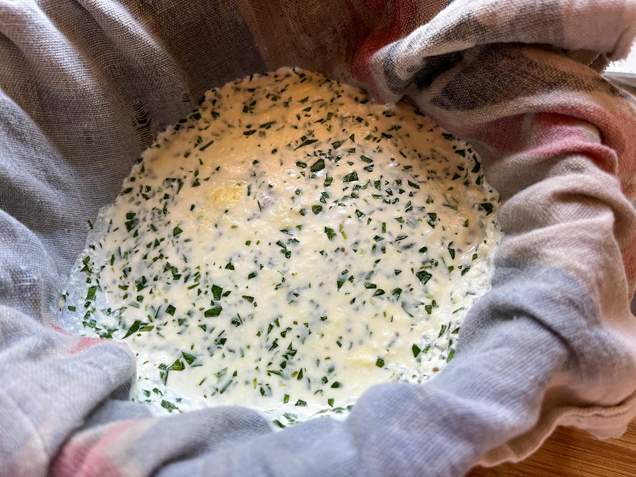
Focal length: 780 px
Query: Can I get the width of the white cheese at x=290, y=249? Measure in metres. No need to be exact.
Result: Around 0.14 metres across.
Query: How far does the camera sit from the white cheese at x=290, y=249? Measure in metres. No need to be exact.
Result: Maybe 0.25 metres.
